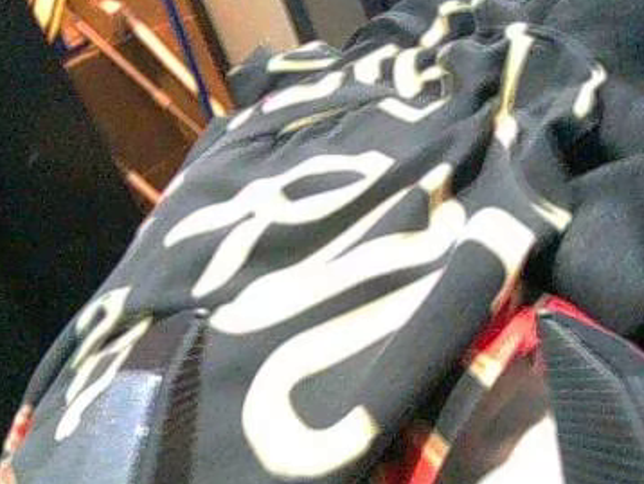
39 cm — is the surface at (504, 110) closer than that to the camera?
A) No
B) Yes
B) Yes
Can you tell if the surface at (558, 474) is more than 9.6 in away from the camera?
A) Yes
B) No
B) No
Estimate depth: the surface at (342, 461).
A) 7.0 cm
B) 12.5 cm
B) 12.5 cm
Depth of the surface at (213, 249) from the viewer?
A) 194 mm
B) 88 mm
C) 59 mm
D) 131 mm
A) 194 mm
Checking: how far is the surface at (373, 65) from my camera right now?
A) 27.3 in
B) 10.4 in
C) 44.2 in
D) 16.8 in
B) 10.4 in
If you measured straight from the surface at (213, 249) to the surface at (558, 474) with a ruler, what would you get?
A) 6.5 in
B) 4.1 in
B) 4.1 in
